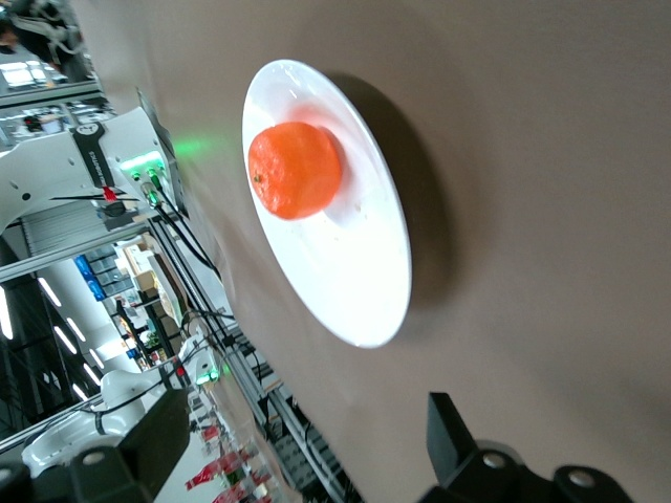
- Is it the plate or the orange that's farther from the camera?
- The plate.
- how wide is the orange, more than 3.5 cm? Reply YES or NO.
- YES.
